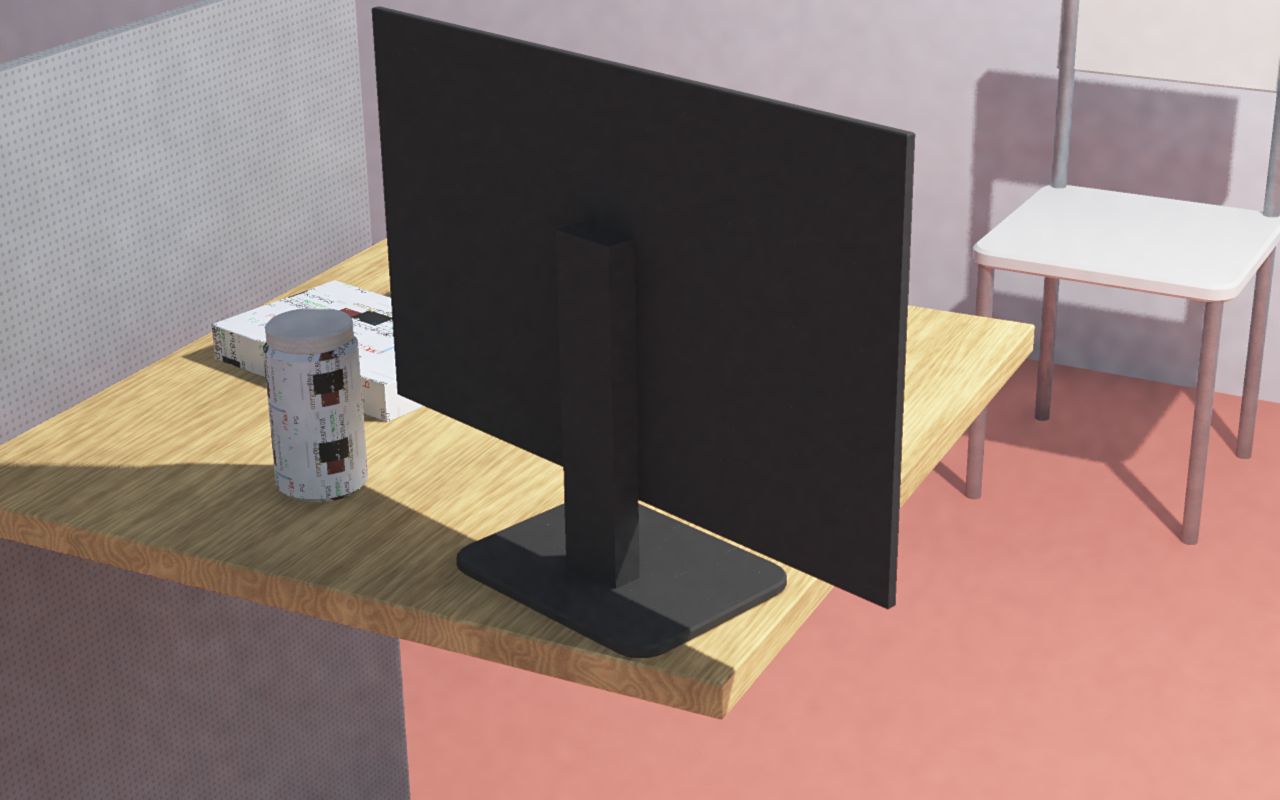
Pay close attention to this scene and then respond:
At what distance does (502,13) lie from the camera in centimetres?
443.3

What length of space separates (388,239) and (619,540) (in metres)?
0.332

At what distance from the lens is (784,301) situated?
52.37 inches

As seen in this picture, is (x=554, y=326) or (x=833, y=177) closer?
(x=833, y=177)

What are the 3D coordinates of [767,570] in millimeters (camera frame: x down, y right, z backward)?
(130, 97, -1532)

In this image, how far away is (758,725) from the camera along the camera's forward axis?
286.9cm

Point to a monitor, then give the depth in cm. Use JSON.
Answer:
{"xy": [650, 322], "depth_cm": 143.3}

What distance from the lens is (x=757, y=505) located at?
1.407 metres

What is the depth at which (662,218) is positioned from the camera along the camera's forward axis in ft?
4.568

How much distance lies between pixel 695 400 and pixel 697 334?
0.166 ft

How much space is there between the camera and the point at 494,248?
1.538 meters

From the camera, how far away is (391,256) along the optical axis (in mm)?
1640

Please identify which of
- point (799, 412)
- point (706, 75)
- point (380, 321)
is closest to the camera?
point (799, 412)

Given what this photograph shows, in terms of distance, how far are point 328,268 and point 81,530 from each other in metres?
0.720

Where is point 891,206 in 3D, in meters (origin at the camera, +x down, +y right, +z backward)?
(-0.119, 0.155, -1.240)

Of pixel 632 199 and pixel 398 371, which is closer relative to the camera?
pixel 632 199

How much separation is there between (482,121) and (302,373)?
268 mm

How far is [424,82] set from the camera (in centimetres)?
154.2
